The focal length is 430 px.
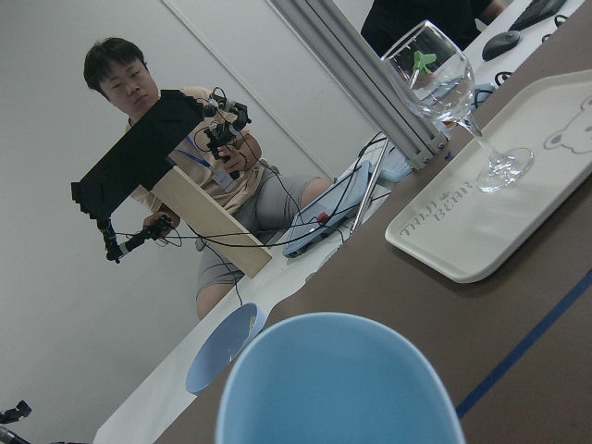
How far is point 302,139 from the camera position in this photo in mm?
2565

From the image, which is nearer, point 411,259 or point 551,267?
point 551,267

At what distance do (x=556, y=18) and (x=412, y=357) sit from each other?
1.033m

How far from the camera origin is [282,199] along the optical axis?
153.0 centimetres

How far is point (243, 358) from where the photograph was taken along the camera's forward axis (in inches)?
7.45

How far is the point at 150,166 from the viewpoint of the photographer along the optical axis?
1187 mm

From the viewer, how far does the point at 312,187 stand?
4.653 feet

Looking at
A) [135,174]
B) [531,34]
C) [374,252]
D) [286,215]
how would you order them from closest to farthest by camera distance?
[374,252] → [531,34] → [135,174] → [286,215]

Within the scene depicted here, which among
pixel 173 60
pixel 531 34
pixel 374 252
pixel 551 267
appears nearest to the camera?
pixel 551 267

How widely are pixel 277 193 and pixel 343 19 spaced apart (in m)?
0.984

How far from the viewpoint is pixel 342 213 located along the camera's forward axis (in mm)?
1039

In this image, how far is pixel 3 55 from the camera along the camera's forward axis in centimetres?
214.7

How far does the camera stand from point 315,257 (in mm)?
1041

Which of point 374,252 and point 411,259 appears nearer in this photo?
point 411,259

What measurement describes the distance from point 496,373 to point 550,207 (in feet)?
0.541

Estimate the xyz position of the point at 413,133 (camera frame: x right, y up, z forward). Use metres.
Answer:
(0.181, 0.140, 0.663)

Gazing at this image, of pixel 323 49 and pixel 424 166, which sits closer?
pixel 323 49

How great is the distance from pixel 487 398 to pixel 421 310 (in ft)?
0.433

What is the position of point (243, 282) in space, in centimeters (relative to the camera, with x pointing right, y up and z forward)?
(-16.6, -18.3, 135.1)

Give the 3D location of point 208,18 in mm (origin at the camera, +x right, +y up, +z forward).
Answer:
(-477, 1115, 2331)

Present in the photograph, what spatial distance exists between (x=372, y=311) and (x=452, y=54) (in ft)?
0.957

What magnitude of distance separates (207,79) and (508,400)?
2365mm

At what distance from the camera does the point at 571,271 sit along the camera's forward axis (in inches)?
13.25
